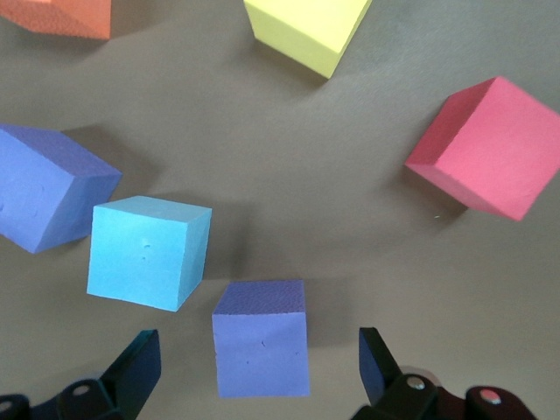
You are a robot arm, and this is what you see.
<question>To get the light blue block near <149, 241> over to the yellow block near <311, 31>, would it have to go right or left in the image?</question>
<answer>Right</answer>
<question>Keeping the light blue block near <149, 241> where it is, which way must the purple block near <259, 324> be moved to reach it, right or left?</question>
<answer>Left</answer>
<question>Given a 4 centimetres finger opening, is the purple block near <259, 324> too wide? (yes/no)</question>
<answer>Yes</answer>
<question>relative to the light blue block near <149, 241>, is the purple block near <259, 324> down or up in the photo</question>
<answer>Down</answer>
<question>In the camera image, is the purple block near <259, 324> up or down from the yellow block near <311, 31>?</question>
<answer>Down</answer>
